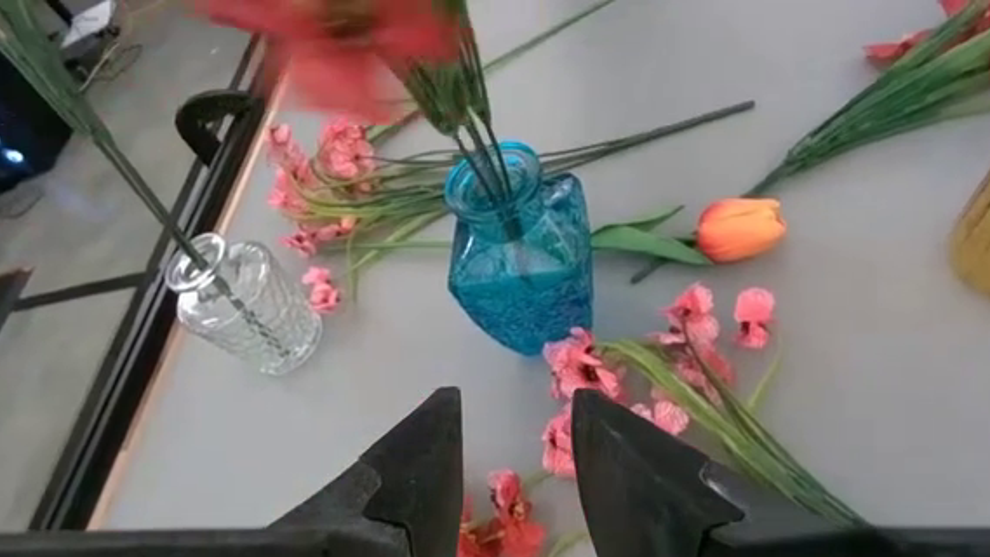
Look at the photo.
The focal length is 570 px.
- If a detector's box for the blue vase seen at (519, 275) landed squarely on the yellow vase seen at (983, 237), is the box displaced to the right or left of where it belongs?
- right
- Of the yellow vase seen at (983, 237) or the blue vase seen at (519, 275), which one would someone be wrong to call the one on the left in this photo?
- the yellow vase
